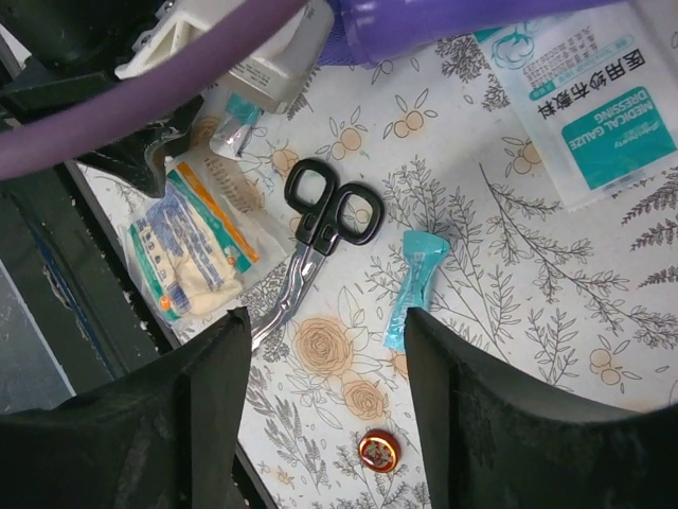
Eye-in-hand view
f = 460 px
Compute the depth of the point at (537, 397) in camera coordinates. About 7.6cm
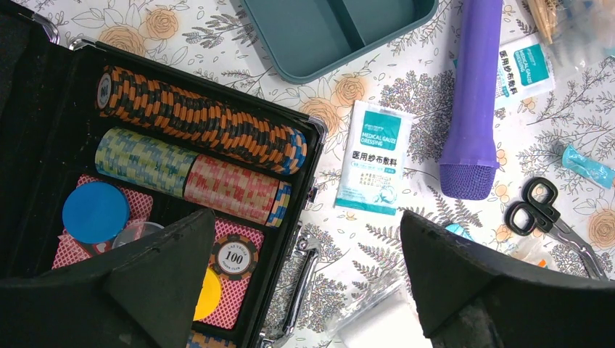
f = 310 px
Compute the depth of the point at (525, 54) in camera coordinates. About 30.5cm
